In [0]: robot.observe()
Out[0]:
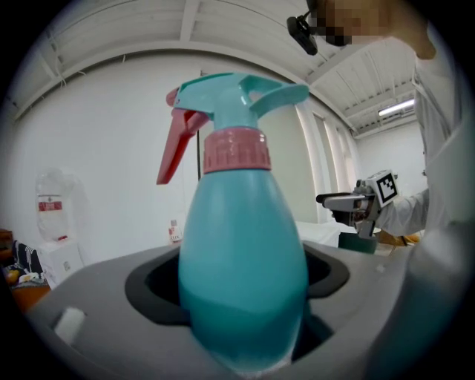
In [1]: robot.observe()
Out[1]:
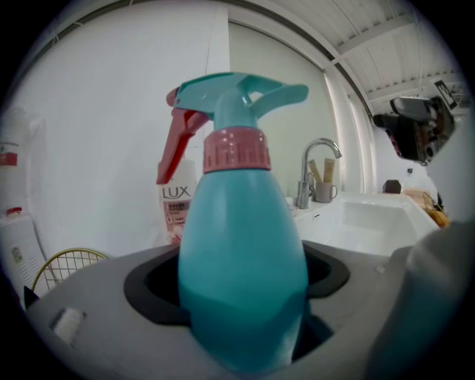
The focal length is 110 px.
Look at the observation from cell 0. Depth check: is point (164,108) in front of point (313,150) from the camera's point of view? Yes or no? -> yes
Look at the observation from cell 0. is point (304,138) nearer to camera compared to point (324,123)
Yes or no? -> yes
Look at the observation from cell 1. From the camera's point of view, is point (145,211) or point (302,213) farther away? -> Point (302,213) is farther.
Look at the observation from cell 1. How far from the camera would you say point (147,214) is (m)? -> 0.26 metres, roughly.
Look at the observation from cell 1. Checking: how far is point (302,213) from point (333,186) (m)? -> 0.26 metres or so.
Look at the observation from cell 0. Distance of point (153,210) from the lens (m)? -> 0.59 metres from the camera.
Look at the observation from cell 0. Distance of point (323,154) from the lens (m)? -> The depth is 1.47 metres.
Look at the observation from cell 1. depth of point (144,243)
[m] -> Approximately 0.26 metres.
